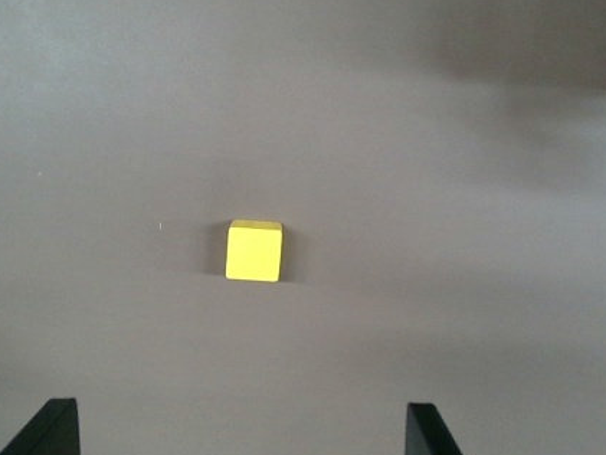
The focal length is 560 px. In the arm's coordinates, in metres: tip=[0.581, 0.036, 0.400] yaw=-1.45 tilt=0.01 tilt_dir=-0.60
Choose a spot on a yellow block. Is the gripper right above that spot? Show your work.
Yellow block: at (254, 241)
Going straight down, the gripper lands at: (267, 236)
Error right in the image ~ -0.012 m
Error up in the image ~ -0.005 m
Image right, in the arm's axes = (cos(yaw), sin(yaw)) = (cos(-1.45), sin(-1.45)) = (0.121, -0.993)
Image up, in the arm's axes = (-sin(yaw), cos(yaw)) = (0.993, 0.121)
Move = error right * image right + error up * image up = -0.012 * (0.121, -0.993) + (-0.005) * (0.993, 0.121) = (-0.006, 0.011) m
Goal = tip + move = (0.581, 0.036) + (-0.006, 0.011) = (0.575, 0.047) m
Distance to move = sqrt((-0.006)**2 + 0.011**2) = 0.013 m
Lined up (within 0.02 m)? 0.013 < 0.02, so yes
